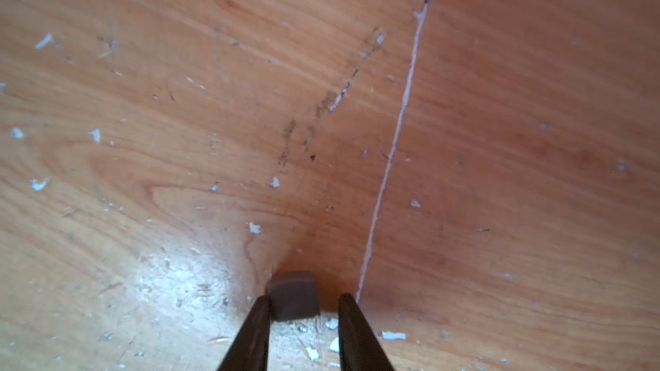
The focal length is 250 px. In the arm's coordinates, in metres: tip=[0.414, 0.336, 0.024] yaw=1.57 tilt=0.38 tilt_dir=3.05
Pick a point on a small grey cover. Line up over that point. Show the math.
Small grey cover: pixel (294, 294)
Spot straight below the gripper: (308, 309)
Offset right in the image ≈ -0.005 m
Offset up in the image ≈ 0.007 m
Image right, in the arm's axes = (cos(yaw), sin(yaw)) = (cos(1.57), sin(1.57)) = (0.001, 1.000)
Image up, in the arm's axes = (-sin(yaw), cos(yaw)) = (-1.000, 0.001)
Move = offset right * image right + offset up * image up = -0.005 * (0.001, 1.000) + 0.007 * (-1.000, 0.001) = (-0.007, -0.005) m
Target = tip + move = (0.414, 0.336) + (-0.007, -0.005) = (0.407, 0.331) m
Length of the move = sqrt((-0.007)^2 + (-0.005)^2) = 0.009 m
Lined up to begin with (within 0.02 m)? 0.009 < 0.02, so yes
